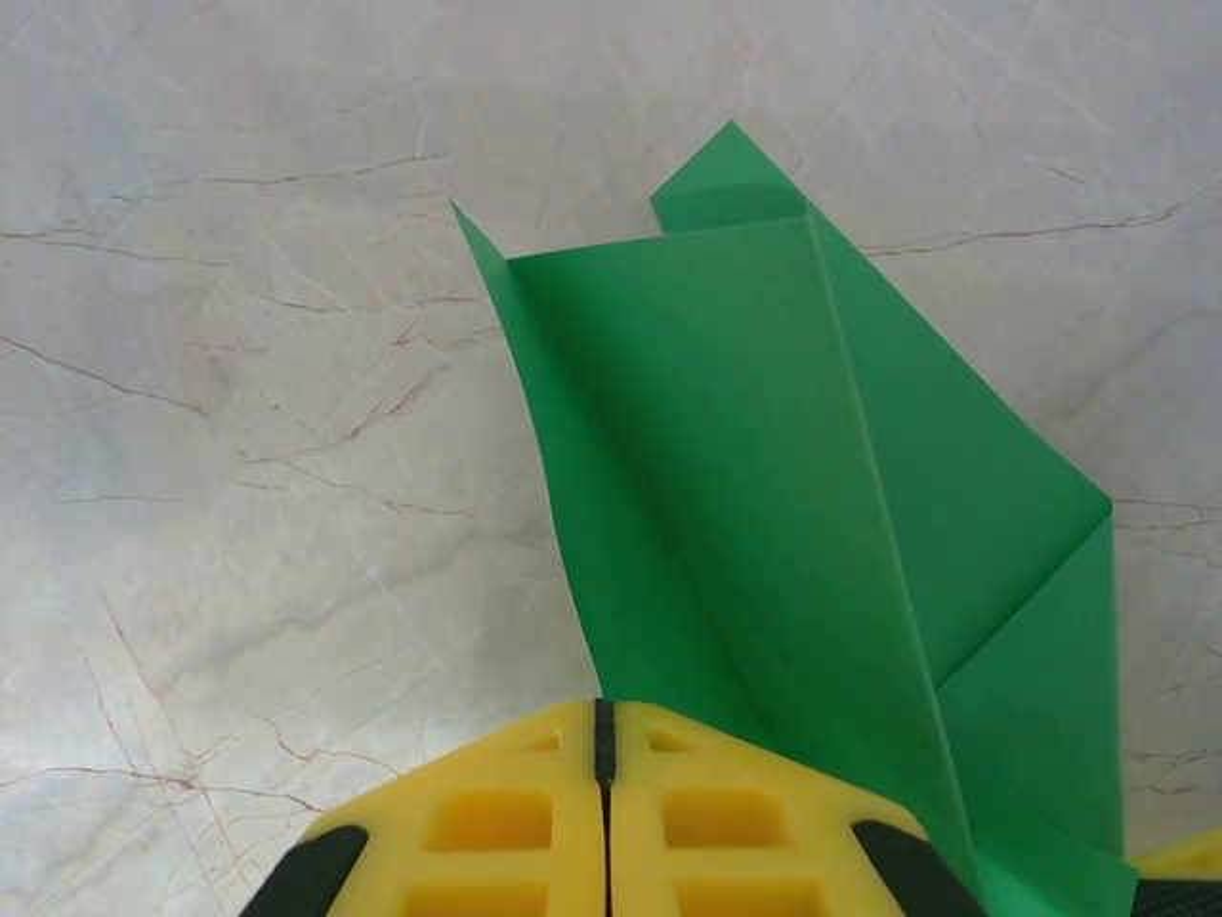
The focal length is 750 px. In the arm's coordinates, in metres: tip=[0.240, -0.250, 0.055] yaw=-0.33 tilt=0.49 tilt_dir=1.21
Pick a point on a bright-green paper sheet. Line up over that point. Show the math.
Bright-green paper sheet: at (833, 558)
Where the gripper would land: (601, 668)
Gap right in the image ≈ 0.040 m
Gap up in the image ≈ 0.019 m
Image right, in the arm's axes = (cos(yaw), sin(yaw)) = (cos(-0.33), sin(-0.33)) = (0.946, -0.324)
Image up, in the arm's axes = (-sin(yaw), cos(yaw)) = (0.324, 0.946)
Move = gap right × image right + gap up × image up = 0.040 × (0.946, -0.324) + 0.019 × (0.324, 0.946) = (0.044, 0.005) m
Target = tip + move = (0.240, -0.250) + (0.044, 0.005) = (0.284, -0.245) m
Length of the move = √(0.044² + 0.005²) = 0.044 m
Lined up before moving (within 0.02 m)? 0.044 ≥ 0.02, so no
